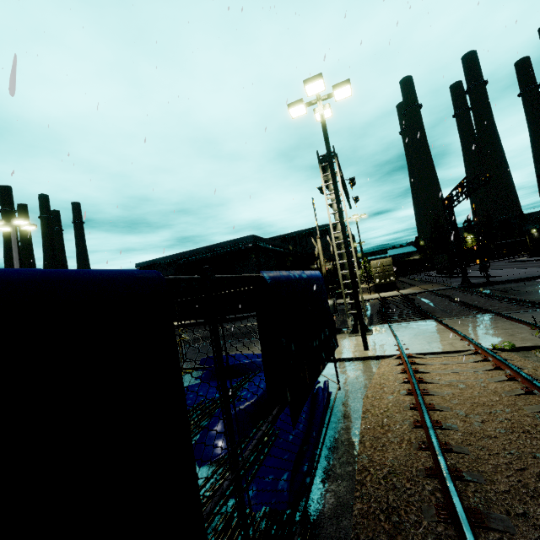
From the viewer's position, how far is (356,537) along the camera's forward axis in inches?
119

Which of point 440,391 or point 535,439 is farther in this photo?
point 440,391

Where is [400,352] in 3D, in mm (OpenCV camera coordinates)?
(4349, 2745, 9008)

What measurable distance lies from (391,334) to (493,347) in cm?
397

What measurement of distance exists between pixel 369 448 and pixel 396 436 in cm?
51

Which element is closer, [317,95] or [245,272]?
[317,95]

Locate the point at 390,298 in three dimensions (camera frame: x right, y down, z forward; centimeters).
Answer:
(1207, 284, 2711)

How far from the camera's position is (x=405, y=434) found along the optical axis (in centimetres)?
459

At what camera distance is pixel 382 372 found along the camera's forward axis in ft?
25.7

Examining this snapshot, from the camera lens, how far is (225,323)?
30.9 m

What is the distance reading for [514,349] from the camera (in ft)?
25.7

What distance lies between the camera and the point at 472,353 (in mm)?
7953

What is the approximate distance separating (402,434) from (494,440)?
125 centimetres

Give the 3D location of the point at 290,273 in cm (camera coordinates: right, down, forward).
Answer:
(35, 6, 453)

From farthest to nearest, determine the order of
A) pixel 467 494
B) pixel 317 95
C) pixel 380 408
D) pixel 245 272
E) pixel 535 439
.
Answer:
pixel 245 272, pixel 317 95, pixel 380 408, pixel 535 439, pixel 467 494

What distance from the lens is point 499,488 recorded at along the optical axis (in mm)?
3225

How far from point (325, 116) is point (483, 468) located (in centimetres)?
1218

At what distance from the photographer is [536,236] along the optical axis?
5519 cm

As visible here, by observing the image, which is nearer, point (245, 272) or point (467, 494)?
point (467, 494)

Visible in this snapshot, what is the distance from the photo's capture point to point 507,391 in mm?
5465

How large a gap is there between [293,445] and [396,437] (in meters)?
1.75

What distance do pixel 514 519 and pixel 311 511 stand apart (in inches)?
87.0

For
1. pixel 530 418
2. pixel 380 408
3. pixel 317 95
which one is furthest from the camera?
pixel 317 95
